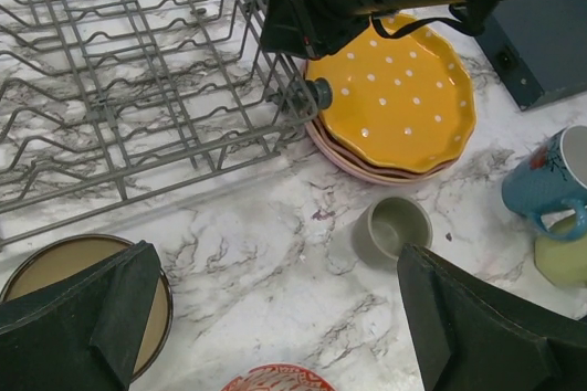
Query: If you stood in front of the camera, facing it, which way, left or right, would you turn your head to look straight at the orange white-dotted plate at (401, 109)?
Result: left
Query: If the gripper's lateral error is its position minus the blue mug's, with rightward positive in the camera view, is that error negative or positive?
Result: negative
